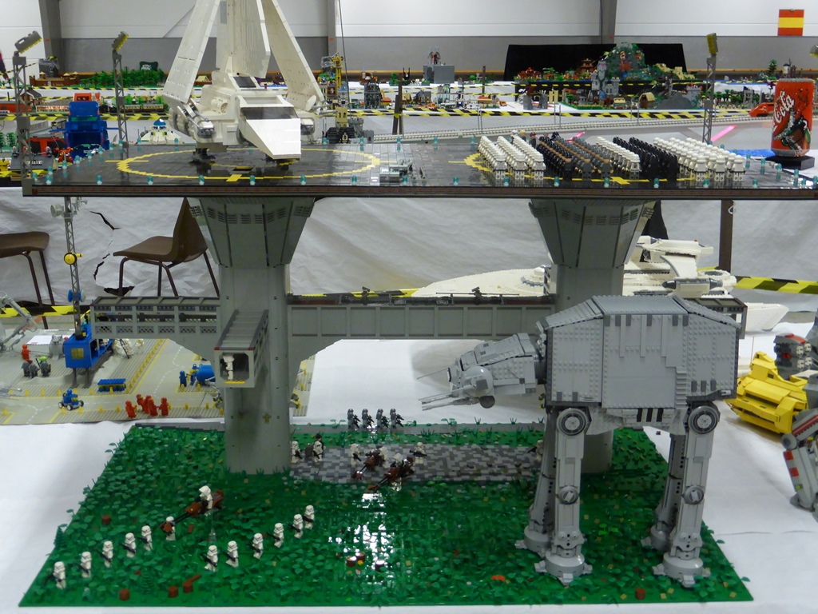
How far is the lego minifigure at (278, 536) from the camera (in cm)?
166.0
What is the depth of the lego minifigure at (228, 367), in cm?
164.0
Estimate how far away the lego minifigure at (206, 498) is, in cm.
164.3
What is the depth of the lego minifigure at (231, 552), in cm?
160.1
